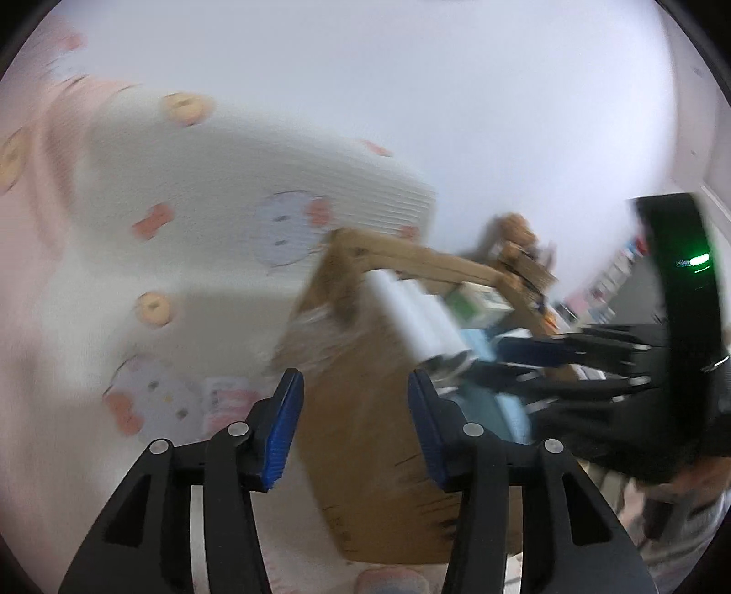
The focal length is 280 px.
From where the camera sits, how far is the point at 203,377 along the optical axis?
0.28 metres

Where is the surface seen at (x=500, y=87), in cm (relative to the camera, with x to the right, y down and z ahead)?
(31.3, -48.4, 42.9)

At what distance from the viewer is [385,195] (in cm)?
40.0

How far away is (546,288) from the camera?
2.327 ft

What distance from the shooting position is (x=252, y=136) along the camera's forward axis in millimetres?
271

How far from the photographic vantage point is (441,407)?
0.09 m

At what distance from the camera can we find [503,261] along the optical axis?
779 mm

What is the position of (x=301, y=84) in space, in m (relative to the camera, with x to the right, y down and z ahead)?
(-0.087, -0.325, 0.315)

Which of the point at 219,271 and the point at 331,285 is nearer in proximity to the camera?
the point at 331,285

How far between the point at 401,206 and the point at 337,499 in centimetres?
40.3

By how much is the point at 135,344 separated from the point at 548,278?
3.060 feet

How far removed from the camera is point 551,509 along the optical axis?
0.140 ft

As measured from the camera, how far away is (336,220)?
15.83 inches

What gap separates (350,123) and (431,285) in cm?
30.7

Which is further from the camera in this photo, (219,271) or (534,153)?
(534,153)

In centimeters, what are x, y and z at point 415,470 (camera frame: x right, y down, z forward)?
(3.5, 10.3, 15.1)

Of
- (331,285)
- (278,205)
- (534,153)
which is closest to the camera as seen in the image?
(331,285)

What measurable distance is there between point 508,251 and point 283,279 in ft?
2.12

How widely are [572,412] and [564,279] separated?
1.83 m

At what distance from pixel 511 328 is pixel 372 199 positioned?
0.28 meters

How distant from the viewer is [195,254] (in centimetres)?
34.4

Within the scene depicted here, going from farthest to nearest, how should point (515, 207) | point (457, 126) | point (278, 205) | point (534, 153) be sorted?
1. point (515, 207)
2. point (534, 153)
3. point (457, 126)
4. point (278, 205)

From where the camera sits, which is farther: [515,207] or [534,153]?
[515,207]
